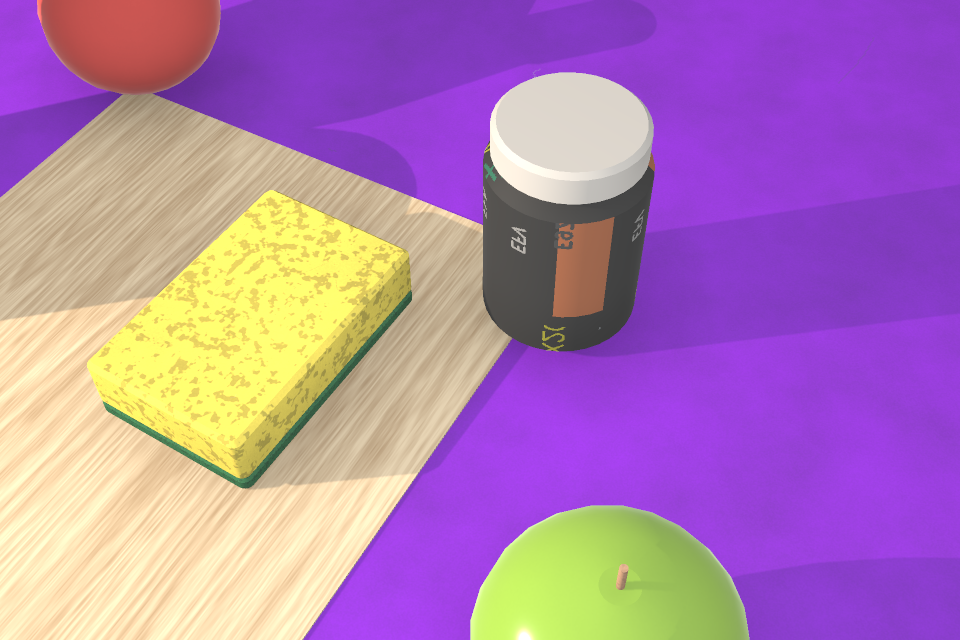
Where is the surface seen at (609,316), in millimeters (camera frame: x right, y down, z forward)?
(50, -1, 440)

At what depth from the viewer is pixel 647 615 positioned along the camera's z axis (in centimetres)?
30.3

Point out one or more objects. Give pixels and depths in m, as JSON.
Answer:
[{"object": "jar", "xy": [565, 209], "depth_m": 0.392}]

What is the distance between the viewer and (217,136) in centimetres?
53.9

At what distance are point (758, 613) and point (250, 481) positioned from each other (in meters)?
0.184

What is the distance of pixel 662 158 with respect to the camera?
1.737 feet

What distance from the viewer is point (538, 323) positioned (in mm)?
437

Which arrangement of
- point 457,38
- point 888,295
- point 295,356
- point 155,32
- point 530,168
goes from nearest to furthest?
point 530,168, point 295,356, point 888,295, point 155,32, point 457,38

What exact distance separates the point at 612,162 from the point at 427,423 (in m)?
0.123

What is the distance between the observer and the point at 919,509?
1.343 feet

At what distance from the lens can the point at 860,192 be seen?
20.26 inches

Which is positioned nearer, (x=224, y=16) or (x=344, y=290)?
(x=344, y=290)

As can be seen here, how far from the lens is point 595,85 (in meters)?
0.410

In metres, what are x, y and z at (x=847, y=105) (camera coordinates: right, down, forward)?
(0.179, -0.105, 0.554)

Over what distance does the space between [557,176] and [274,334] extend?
0.123 m

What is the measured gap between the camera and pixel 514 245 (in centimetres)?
41.1

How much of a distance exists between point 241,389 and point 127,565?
7.2 cm

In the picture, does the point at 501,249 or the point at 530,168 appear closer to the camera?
the point at 530,168
